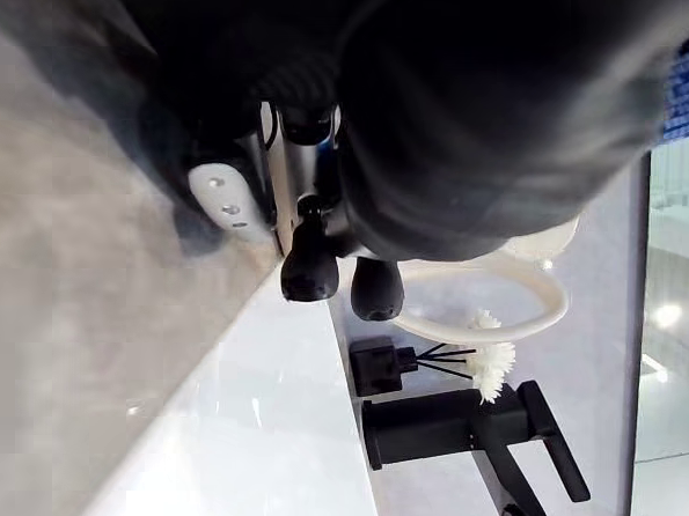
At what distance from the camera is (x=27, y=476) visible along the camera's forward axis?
0.243 feet

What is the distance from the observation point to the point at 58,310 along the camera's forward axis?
7.4 cm

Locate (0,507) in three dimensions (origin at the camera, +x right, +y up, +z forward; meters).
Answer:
(-0.069, -0.050, 0.069)

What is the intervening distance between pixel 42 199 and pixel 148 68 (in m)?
0.04

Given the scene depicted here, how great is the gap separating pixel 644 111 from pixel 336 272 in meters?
0.08

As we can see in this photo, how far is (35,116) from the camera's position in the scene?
0.07 m

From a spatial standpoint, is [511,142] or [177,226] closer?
[511,142]

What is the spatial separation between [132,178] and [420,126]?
0.244 feet

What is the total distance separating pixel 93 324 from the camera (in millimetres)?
83

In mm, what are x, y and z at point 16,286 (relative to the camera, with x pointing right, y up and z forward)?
(-60, -5, 65)

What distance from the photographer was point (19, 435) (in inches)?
2.79

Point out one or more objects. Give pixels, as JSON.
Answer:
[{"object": "black tap", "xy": [452, 429]}, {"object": "small black reed bottle", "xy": [376, 366]}, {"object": "white ring", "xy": [554, 301]}]

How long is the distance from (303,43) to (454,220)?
1.68 inches

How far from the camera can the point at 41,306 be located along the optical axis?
0.07m

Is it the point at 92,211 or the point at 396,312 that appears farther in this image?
the point at 396,312

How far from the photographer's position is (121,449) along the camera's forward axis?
0.10 metres

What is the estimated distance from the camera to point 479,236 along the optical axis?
0.07 meters

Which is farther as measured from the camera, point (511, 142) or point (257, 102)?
point (257, 102)
